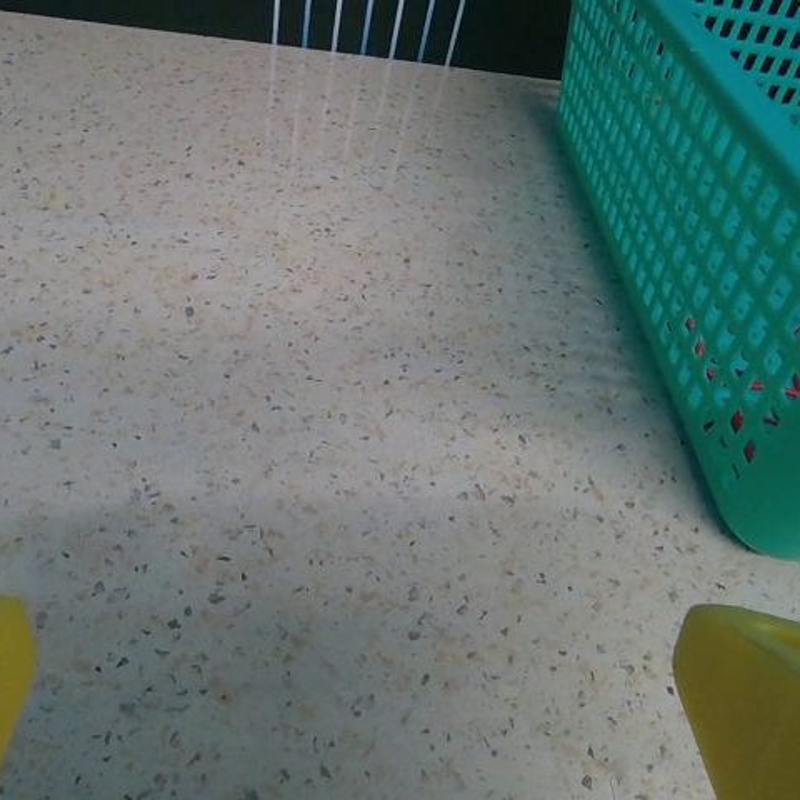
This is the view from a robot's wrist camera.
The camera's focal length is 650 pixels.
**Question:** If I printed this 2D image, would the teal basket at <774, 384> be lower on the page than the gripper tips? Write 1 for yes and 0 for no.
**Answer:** 0.

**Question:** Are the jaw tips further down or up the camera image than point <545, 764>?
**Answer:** The jaw tips are further up in the camera image.

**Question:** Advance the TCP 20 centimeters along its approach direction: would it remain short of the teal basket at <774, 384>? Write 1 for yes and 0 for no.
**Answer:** 0

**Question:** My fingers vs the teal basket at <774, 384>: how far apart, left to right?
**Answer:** Something like 4.5 inches to the right.

